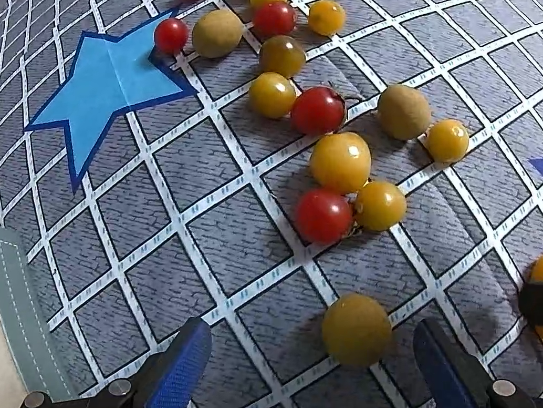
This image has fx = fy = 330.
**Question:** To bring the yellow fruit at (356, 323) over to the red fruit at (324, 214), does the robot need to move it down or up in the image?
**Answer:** up

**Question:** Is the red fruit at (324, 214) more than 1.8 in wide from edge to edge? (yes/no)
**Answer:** no

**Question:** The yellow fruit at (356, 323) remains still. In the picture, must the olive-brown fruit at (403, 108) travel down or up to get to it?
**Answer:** down

